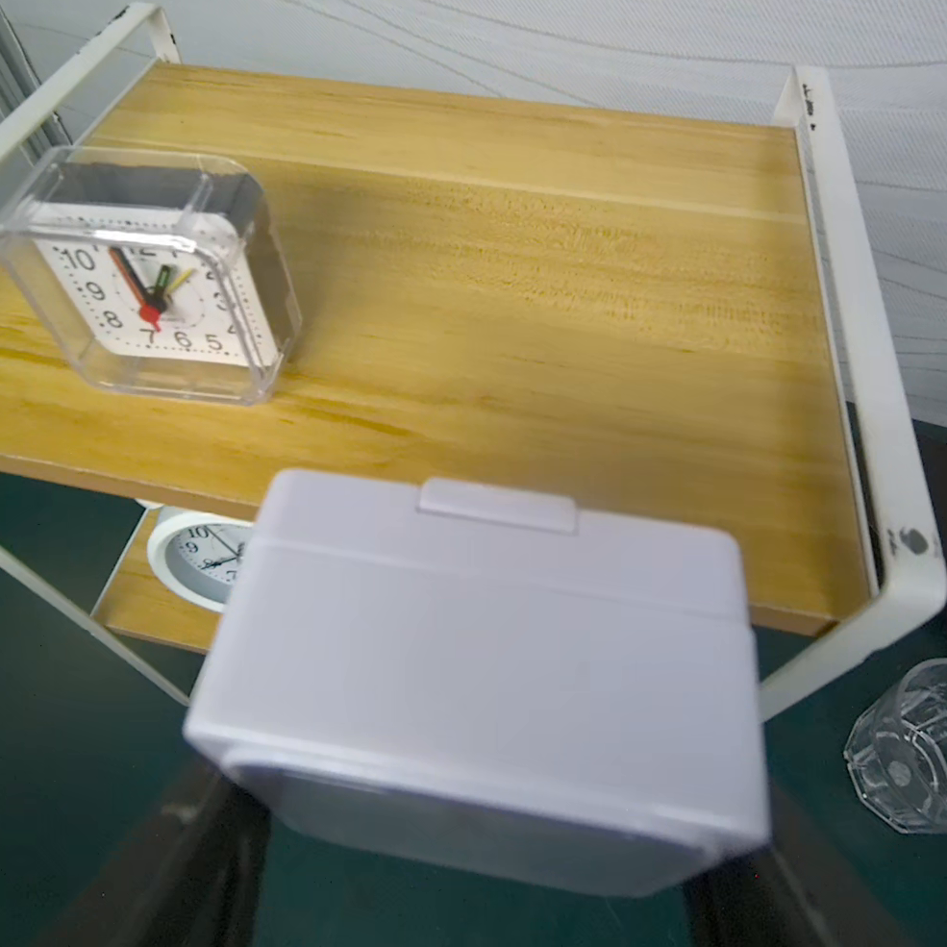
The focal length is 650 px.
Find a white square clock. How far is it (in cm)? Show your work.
Pixel: (477, 681)
Opposite edges: (219, 625), (762, 733)
Size in the image = sqrt((762 - 219)**2 + (733 - 625)**2) = 554 px
Physical size ~ 6.1 cm
Depth = focal length * physical size / size in the image = 650 * 6.1 / 554 = 7.2 cm
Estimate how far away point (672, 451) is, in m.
0.18
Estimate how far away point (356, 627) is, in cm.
7.5
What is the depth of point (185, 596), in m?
0.30
